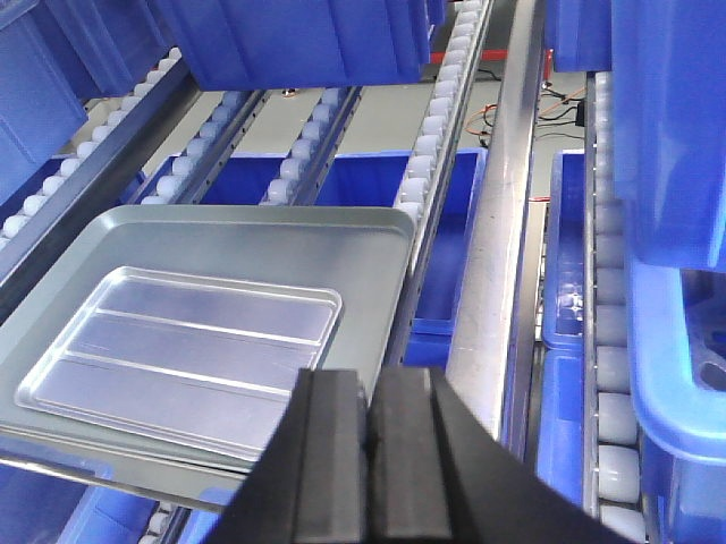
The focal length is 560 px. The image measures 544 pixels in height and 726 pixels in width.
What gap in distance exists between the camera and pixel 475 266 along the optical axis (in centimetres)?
42.7

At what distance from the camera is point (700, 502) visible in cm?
24.9

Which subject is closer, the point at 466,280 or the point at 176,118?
the point at 466,280

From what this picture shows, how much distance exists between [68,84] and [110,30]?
99mm

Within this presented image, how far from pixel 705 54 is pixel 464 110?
0.516 meters

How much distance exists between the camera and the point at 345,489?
77 millimetres

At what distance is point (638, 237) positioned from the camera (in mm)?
232

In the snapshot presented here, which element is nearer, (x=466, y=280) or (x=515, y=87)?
(x=466, y=280)

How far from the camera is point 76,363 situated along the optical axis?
0.451 meters

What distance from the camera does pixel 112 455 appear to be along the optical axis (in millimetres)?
388

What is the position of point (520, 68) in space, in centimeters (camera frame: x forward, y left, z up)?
(61.8, -17.5, 20.5)

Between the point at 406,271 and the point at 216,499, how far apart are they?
0.728 ft

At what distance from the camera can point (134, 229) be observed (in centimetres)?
58.1

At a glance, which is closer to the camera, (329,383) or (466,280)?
(329,383)

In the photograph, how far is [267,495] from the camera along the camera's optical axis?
0.248 ft

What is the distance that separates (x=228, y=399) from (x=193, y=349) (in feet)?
0.208

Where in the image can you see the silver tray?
[183, 341]

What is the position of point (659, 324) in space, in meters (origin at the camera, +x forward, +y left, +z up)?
(0.211, -0.112, -0.027)
